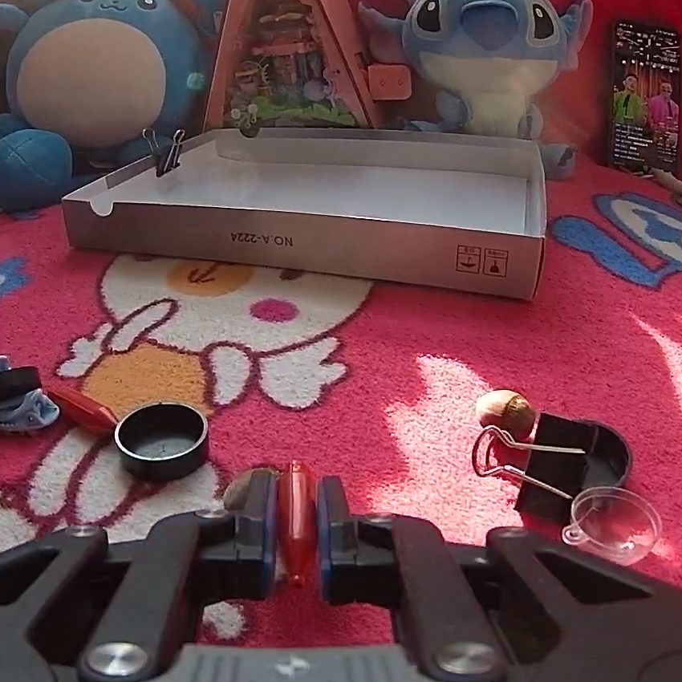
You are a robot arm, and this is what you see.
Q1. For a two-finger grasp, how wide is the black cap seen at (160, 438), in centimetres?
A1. 3 cm

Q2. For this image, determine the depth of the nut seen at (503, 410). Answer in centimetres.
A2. 20 cm

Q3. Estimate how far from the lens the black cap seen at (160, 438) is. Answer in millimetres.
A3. 214 mm

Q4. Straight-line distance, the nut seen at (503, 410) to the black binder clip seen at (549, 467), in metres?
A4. 0.03 m

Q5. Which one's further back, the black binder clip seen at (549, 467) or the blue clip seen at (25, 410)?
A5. the blue clip

